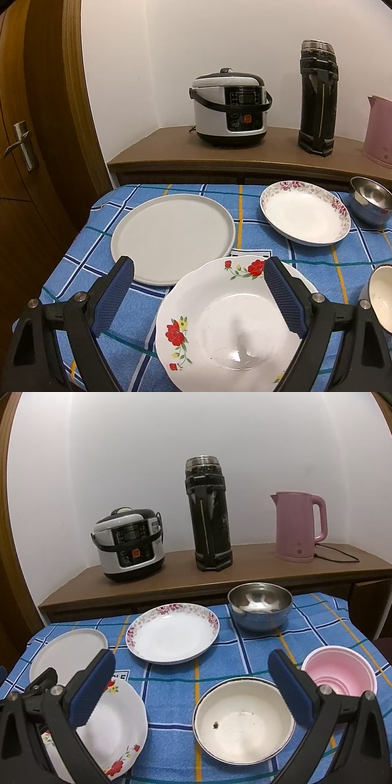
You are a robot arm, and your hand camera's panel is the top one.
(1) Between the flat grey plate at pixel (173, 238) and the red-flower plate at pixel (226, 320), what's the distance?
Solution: 15.2 cm.
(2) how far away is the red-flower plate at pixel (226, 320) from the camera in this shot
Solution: 16.8 cm.
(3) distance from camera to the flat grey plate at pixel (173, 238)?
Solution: 28.5 cm.
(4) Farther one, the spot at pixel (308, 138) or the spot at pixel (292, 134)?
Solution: The spot at pixel (292, 134).
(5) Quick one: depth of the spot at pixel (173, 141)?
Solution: 58.8 cm.
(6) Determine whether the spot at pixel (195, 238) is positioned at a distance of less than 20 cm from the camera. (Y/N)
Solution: N.
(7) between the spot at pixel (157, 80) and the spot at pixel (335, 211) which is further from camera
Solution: The spot at pixel (157, 80).
